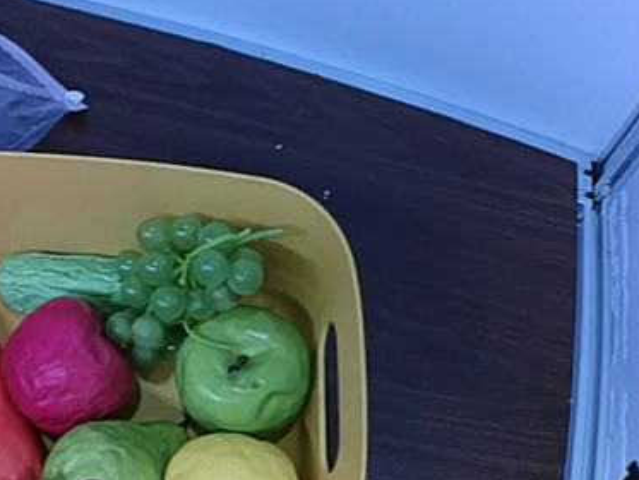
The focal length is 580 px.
which is nearer, the surface at (499, 163) or the surface at (122, 415)
Answer: The surface at (122, 415)
Of the surface at (459, 122) and the surface at (283, 246), which lies nearer to the camera?
Answer: The surface at (283, 246)
Where along the depth axis is the surface at (60, 72), counting from the camera?
Answer: 481 mm
quick q: the surface at (29, 191) farther from cam than the surface at (59, 134)? (Y/N)
Answer: N
If you stretched a string from the surface at (499, 163) straight to the surface at (29, 191), how long would it be?
Answer: 382 mm
